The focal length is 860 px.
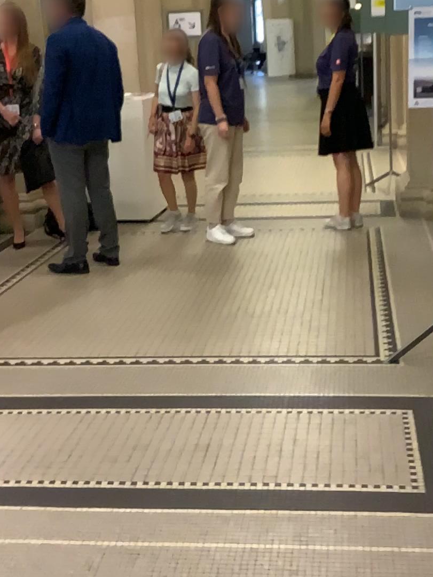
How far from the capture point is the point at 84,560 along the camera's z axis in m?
2.51

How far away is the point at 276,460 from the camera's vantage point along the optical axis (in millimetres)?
2999

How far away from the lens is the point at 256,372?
3.73 metres

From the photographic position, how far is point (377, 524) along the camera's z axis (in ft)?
8.48

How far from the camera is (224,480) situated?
2.88 meters

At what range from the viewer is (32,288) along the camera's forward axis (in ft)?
16.5

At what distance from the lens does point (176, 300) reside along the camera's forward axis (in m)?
4.72

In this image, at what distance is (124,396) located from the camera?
3.62 meters

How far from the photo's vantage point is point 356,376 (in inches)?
142
